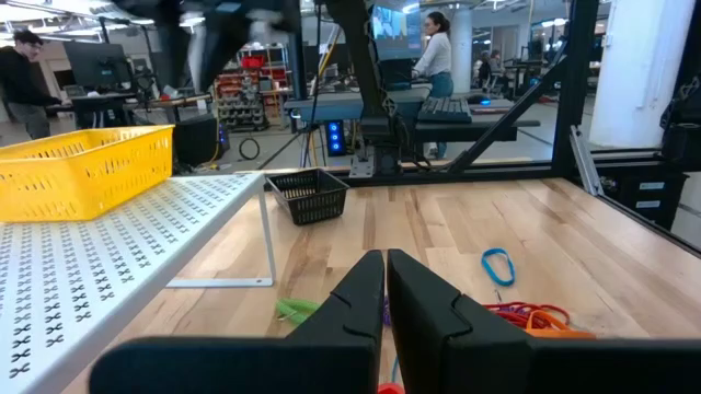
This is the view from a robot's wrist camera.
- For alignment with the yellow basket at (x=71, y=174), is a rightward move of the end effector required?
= no
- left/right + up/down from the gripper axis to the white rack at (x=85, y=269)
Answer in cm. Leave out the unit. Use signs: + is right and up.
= [-17.5, -5.9]
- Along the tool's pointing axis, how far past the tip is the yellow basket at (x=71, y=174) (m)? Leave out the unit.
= 0.161
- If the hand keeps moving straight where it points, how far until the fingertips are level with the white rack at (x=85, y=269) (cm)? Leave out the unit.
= 9.2
